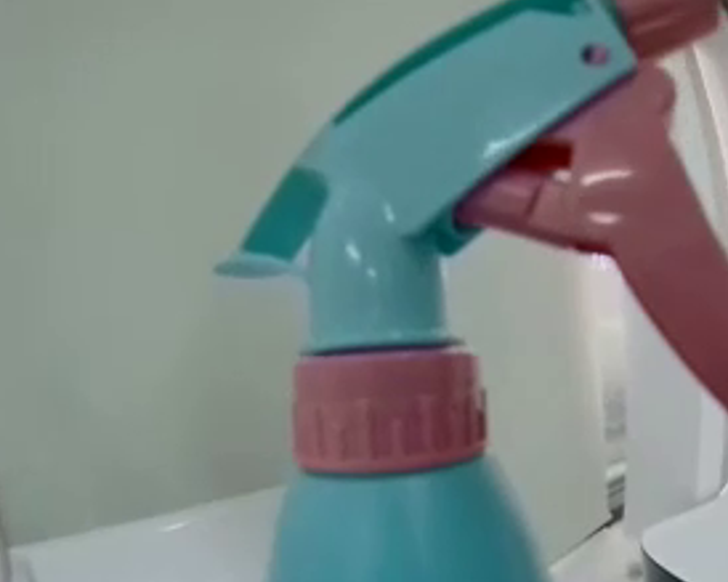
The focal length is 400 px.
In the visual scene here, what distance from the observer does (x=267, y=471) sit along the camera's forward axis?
42.2 centimetres

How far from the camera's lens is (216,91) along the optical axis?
496mm

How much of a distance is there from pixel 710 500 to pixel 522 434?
1.790 feet

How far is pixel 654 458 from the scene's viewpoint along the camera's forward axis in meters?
0.691

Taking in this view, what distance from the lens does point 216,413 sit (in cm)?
41.6

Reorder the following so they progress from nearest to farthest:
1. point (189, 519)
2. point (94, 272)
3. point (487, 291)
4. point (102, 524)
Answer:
point (189, 519) < point (102, 524) < point (94, 272) < point (487, 291)

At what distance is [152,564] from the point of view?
0.233m

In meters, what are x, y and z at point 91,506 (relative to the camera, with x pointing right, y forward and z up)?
(-0.284, 0.334, -0.189)

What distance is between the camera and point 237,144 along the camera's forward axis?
0.494 metres

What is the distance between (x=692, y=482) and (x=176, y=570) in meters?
0.945

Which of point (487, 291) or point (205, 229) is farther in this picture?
point (487, 291)

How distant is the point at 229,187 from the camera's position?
1.573 feet

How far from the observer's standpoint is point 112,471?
354 mm

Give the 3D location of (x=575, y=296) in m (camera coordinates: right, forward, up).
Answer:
(0.431, 0.779, 0.009)

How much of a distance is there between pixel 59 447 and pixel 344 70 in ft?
1.881

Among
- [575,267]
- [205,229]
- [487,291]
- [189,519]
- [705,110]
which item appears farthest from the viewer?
[705,110]

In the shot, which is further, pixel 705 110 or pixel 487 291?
pixel 705 110

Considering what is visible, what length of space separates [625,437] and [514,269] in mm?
499

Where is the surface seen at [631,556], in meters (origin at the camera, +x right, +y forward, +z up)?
(0.575, 0.604, -0.537)

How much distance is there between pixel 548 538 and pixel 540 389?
31.6 centimetres

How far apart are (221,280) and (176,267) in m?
0.049

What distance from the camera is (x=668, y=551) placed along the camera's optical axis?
455mm

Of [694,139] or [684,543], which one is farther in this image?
[694,139]
